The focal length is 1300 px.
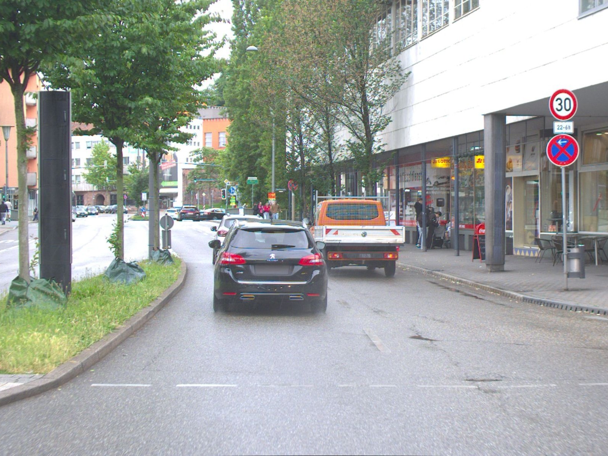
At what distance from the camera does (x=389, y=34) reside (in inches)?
2078

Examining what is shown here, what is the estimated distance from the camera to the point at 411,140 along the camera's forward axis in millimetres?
48478

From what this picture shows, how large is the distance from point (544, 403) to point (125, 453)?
4.03 metres

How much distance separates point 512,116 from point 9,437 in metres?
24.0

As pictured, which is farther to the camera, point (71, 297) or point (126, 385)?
point (71, 297)

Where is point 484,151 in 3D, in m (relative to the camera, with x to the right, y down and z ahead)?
(5.39, -2.25, 38.78)

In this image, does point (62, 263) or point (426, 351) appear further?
point (62, 263)

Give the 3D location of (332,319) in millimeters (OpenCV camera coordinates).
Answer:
(430, 1378, 19666)

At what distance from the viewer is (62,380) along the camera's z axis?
455 inches

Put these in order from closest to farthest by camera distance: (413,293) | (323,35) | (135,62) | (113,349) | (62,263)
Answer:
(113,349) → (62,263) → (135,62) → (413,293) → (323,35)

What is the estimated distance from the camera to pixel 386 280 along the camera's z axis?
3169 cm

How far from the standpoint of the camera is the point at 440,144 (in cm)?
4418

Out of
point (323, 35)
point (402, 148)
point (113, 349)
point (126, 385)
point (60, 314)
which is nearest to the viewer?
point (126, 385)

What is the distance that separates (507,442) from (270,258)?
34.2ft

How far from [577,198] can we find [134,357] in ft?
96.5

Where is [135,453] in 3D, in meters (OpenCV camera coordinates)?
(-1.10, 1.46, 8.52)

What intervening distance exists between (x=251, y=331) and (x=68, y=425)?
8.61 metres

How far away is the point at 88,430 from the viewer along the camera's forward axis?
9.40m

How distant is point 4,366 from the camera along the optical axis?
12212 millimetres

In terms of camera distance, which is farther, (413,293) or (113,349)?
(413,293)

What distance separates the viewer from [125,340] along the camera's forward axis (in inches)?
590

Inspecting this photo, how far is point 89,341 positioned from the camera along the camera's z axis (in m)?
14.4

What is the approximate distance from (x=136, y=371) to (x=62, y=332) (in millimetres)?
1747
